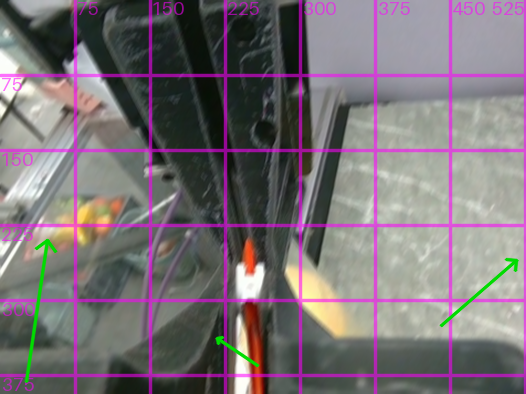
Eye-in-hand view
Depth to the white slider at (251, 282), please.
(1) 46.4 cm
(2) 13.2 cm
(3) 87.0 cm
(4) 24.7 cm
(2) 13.2 cm
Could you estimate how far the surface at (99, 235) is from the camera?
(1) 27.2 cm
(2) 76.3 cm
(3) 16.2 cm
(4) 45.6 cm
(2) 76.3 cm
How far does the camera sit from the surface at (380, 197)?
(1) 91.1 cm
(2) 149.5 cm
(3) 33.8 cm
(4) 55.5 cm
(4) 55.5 cm
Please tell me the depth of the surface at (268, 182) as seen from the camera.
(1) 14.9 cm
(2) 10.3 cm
(1) 14.9 cm
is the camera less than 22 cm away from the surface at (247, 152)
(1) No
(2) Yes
(2) Yes
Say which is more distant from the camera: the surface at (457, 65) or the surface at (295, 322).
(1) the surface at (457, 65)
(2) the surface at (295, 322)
(1) the surface at (457, 65)
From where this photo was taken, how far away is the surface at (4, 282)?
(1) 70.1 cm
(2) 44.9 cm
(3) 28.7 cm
(1) 70.1 cm
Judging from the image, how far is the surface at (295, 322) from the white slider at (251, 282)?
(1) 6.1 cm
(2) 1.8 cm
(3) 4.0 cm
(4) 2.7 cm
(3) 4.0 cm
